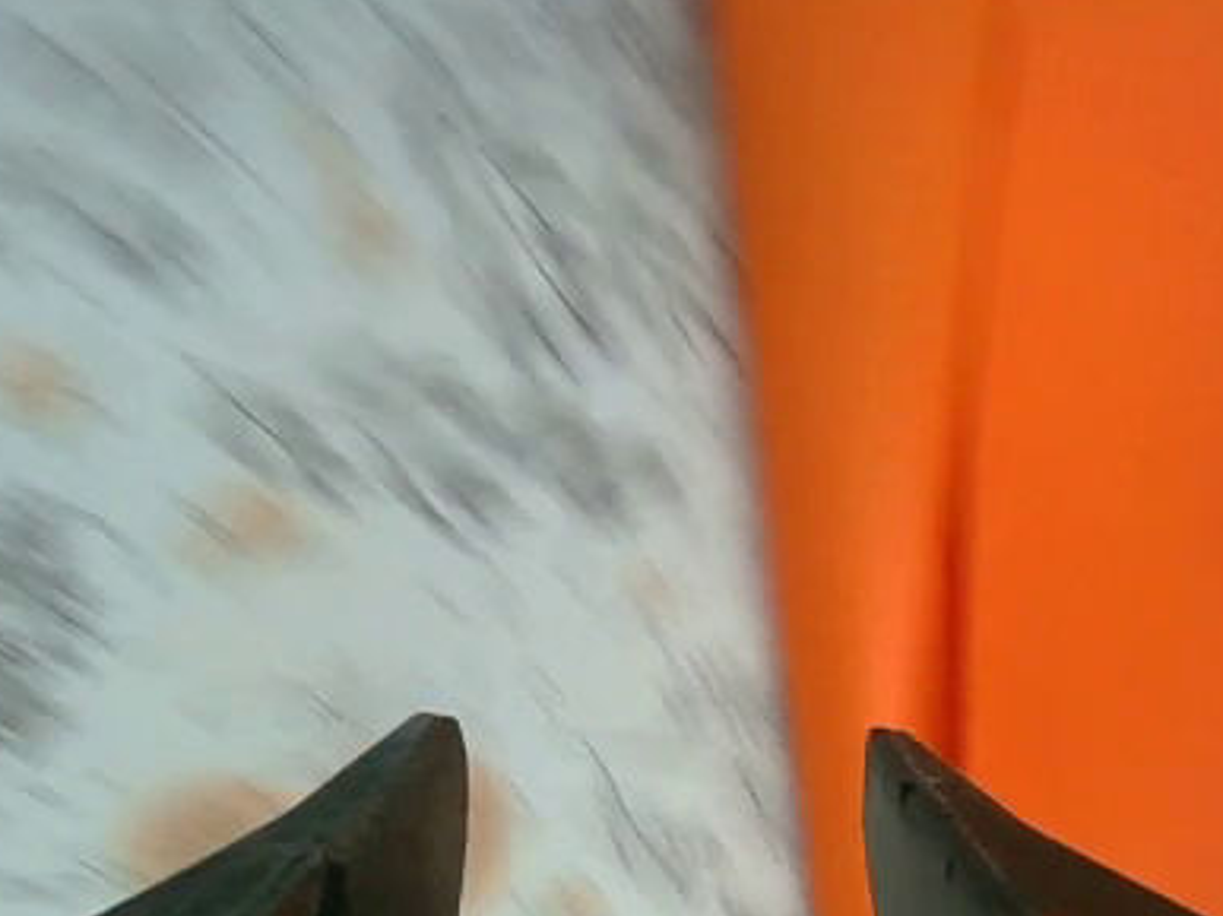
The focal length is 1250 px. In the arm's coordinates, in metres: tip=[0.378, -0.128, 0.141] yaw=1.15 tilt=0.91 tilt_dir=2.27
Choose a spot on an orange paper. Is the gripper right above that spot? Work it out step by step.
Orange paper: at (1173, 239)
Spot straight below the gripper: (372, 638)
Gap right in the image ≈ 0.173 m
Gap up in the image ≈ 0.087 m
Image right, in the arm's axes = (cos(yaw), sin(yaw)) = (cos(1.15), sin(1.15)) = (0.408, 0.913)
Image up, in the arm's axes = (-sin(yaw), cos(yaw)) = (-0.913, 0.408)
Move = gap right * image right + gap up * image up = 0.173 * (0.408, 0.913) + 0.087 * (-0.913, 0.408) = (-0.009, 0.193) m
Goal = tip + move = (0.378, -0.128) + (-0.009, 0.193) = (0.369, 0.065) m
Length of the move = sqrt((-0.009)^2 + 0.193^2) = 0.193 m
Lined up (within 0.02 m)? 0.193 >= 0.02, so no
